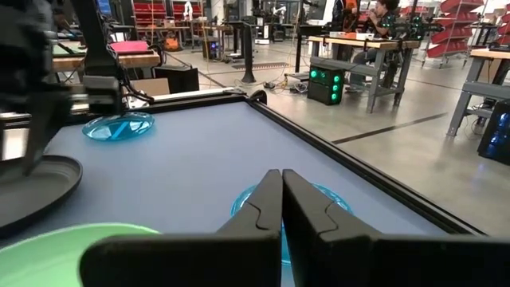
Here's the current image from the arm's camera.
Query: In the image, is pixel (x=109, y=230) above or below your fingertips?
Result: below
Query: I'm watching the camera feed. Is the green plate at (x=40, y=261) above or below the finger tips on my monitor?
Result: below
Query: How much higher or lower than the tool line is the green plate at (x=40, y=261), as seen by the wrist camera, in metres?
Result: down 0.153
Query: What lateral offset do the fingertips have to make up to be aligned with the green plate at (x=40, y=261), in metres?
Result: left 0.235
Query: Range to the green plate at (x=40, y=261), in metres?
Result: 0.264
